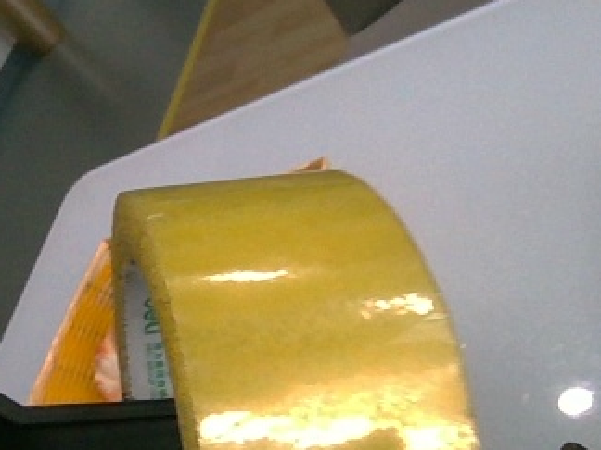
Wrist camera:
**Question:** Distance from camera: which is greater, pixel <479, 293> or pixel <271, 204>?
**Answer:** pixel <479, 293>

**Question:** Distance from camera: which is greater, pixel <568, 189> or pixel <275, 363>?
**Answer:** pixel <568, 189>

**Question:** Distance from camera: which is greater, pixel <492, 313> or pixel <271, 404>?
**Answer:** pixel <492, 313>

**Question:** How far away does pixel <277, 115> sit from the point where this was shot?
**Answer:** approx. 83.0 cm

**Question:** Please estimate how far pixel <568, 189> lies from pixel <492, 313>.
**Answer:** approx. 10.5 cm

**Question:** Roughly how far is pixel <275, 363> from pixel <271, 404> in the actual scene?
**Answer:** approx. 0.6 cm

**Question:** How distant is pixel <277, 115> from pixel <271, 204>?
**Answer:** approx. 71.3 cm

